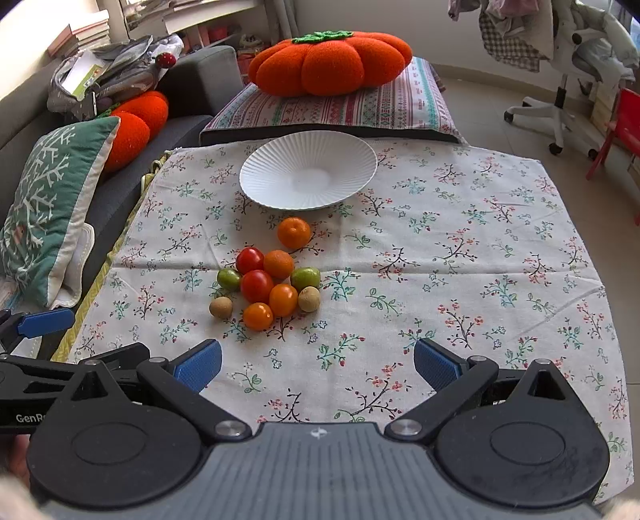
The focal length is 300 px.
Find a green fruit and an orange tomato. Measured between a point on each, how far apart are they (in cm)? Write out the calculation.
Green fruit: at (305, 277), depth ~ 33.6 cm
Orange tomato: at (283, 297), depth ~ 32.1 cm
Gap in the image plane ~ 3.2 cm
Depth gap = 33.6 - 32.1 = 1.5 cm
Total distance = sqrt(gap in the image plane**2 + depth gap**2) = sqrt(3.2**2 + 1.5**2) = 3.5 cm
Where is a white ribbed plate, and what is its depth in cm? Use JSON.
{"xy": [316, 169], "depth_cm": 48.0}
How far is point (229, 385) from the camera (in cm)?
28.7
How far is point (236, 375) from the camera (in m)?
0.29
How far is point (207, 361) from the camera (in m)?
0.12
